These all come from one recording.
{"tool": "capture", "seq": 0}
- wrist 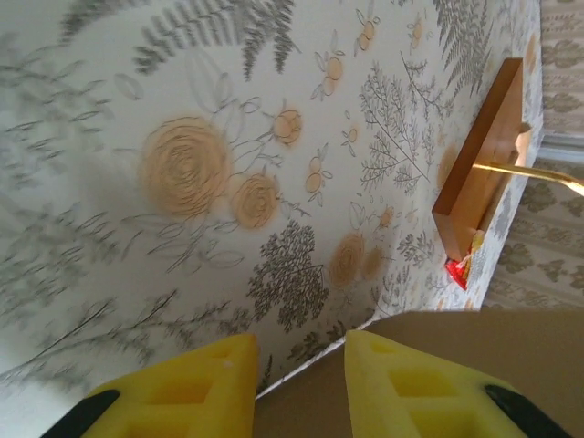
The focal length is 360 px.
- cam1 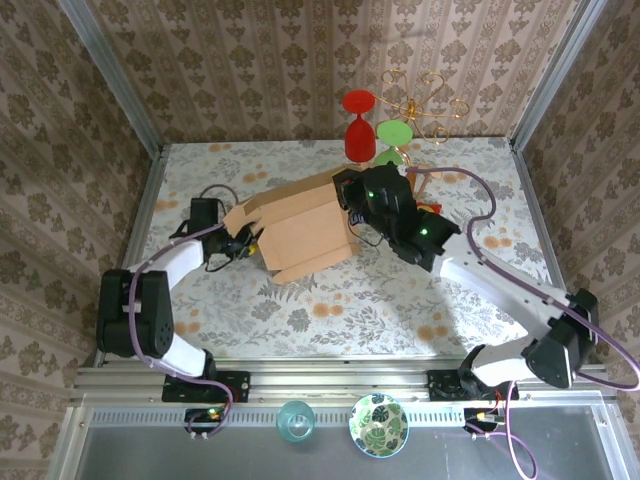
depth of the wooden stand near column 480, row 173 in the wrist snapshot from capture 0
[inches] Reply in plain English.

The wooden stand near column 480, row 173 in the wrist snapshot from capture 0 appears at a camera distance of 15.3 inches.

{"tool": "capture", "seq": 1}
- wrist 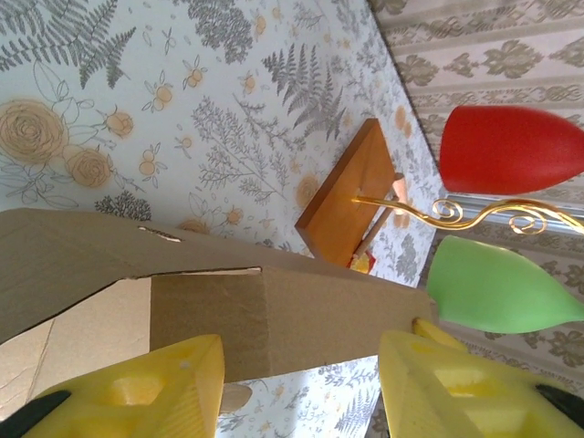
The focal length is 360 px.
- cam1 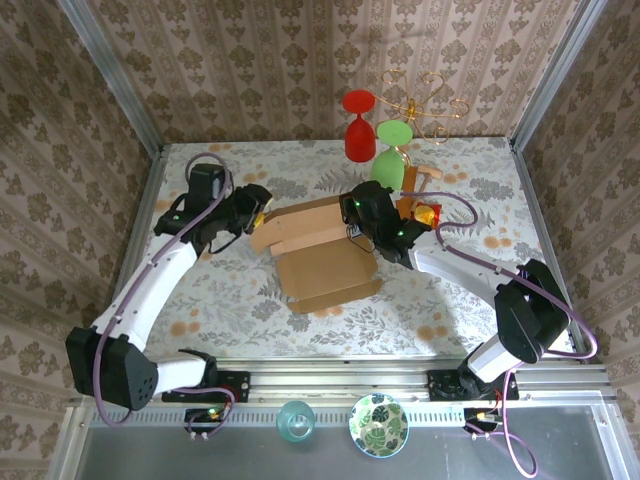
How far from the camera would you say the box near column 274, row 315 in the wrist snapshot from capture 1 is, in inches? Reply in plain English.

The estimated depth of the box near column 274, row 315 in the wrist snapshot from capture 1 from the camera is 5.3 inches.

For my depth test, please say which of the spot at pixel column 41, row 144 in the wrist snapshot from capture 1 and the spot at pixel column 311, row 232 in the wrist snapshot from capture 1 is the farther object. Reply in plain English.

Checking the spot at pixel column 41, row 144 in the wrist snapshot from capture 1 against the spot at pixel column 311, row 232 in the wrist snapshot from capture 1, the farther from the camera turns out to be the spot at pixel column 311, row 232 in the wrist snapshot from capture 1.

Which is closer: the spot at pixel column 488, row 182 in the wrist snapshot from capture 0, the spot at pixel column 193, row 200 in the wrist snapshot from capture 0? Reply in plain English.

Looking at the spot at pixel column 488, row 182 in the wrist snapshot from capture 0 and the spot at pixel column 193, row 200 in the wrist snapshot from capture 0, what sits nearer the lens is the spot at pixel column 193, row 200 in the wrist snapshot from capture 0.

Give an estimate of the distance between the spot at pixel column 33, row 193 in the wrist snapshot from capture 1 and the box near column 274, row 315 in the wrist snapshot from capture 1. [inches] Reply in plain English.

Measured point to point, the spot at pixel column 33, row 193 in the wrist snapshot from capture 1 and the box near column 274, row 315 in the wrist snapshot from capture 1 are 7.8 inches apart.

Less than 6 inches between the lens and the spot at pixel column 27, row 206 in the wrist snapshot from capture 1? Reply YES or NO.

NO

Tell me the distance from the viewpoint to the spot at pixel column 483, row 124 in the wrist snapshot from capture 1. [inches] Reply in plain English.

Looking through the camera, the spot at pixel column 483, row 124 in the wrist snapshot from capture 1 is about 11.9 inches away.

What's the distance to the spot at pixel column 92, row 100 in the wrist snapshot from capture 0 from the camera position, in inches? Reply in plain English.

The camera sees the spot at pixel column 92, row 100 in the wrist snapshot from capture 0 at a depth of 4.2 inches.

